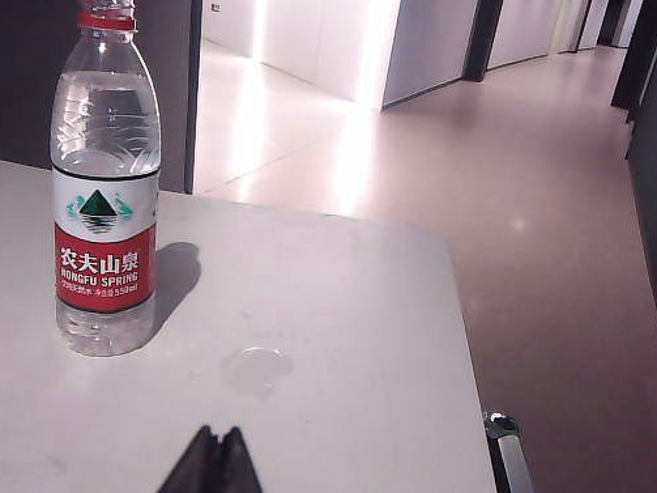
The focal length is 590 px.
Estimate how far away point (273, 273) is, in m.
0.542
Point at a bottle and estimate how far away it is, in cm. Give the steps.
Location: (105, 123)
Edge pixels: (52, 173), (157, 173)
Size in pixels = 157 - 52 = 105 px
Actual size ~ 6.0 cm
Depth = focal length * actual size / size in pixels = 590 * 6.0 / 105 = 33.7 cm
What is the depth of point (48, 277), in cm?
49.5
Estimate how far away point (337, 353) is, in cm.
43.6
